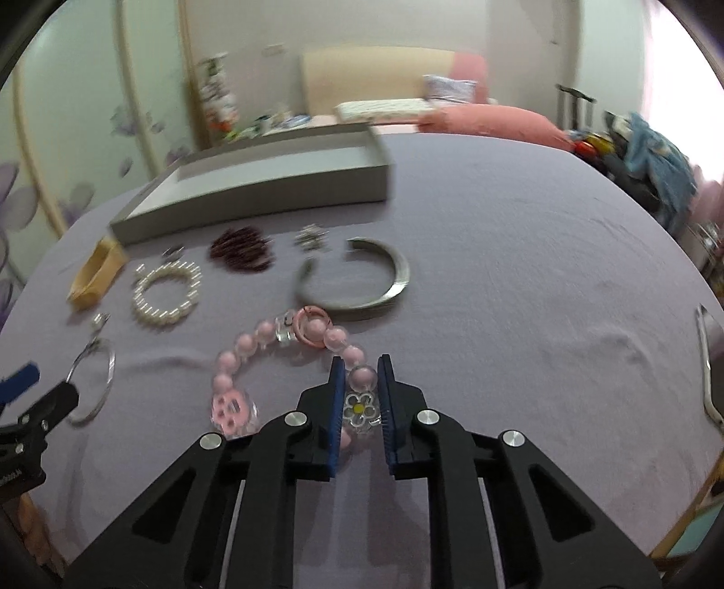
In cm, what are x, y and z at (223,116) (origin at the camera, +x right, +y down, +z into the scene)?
(-102.4, -131.2, 157.0)

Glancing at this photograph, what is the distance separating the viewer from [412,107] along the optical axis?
156.1cm

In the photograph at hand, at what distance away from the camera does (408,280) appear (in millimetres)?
180

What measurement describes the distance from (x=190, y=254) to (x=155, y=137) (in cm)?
164.4

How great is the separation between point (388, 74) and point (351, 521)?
2.36 metres

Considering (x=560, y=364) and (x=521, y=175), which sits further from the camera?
(x=521, y=175)

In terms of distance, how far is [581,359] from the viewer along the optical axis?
12.8 cm

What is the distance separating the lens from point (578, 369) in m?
0.12

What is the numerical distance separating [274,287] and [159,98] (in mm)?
1928

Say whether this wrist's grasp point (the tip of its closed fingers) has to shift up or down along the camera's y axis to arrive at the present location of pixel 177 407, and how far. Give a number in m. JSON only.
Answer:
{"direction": "down", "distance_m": 0.028}

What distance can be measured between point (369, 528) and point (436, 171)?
1.106 ft

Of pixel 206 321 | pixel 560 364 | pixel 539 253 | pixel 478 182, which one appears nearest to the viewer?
pixel 560 364

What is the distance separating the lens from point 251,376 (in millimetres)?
138

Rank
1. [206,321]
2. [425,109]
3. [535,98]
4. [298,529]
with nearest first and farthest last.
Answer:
[298,529], [206,321], [425,109], [535,98]

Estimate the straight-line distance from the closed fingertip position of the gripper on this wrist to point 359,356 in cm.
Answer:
1.2

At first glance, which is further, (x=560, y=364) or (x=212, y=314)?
(x=212, y=314)

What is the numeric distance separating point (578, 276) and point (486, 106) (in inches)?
52.17

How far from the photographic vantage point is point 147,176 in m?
1.12

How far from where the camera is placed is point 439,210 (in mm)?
240

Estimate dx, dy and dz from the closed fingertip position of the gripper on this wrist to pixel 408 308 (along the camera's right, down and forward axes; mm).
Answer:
(27, -28, 36)

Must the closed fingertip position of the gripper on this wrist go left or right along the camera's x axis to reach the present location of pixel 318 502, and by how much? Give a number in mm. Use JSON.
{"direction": "left", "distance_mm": 20}

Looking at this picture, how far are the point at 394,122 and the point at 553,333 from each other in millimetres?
1816

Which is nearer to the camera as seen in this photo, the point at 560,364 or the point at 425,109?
the point at 560,364

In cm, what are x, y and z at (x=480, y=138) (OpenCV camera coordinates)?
(22.0, -28.6, 42.4)

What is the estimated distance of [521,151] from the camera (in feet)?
1.27

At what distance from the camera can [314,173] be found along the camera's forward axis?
22.4cm

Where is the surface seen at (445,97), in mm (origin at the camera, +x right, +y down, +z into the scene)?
(643, -1510, 1687)
